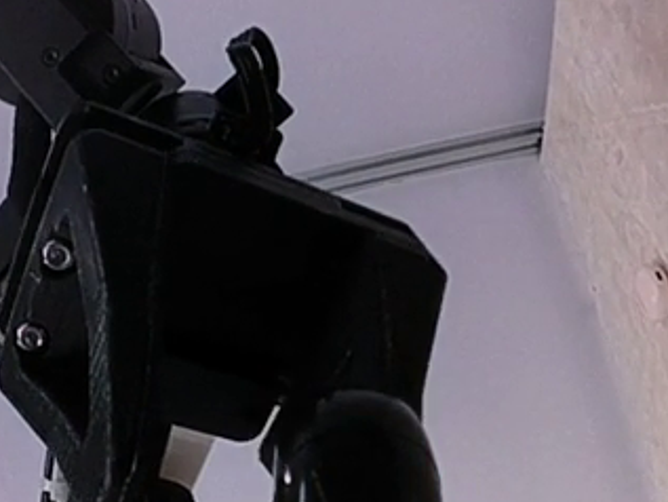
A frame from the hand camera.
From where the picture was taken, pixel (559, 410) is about 80.1 centimeters away.
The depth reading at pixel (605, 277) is 74.2 centimeters.
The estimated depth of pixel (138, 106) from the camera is 25.1 centimeters.
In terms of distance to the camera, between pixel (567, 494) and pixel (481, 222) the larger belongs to pixel (481, 222).
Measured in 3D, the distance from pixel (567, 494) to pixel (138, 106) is 67.1 centimeters.
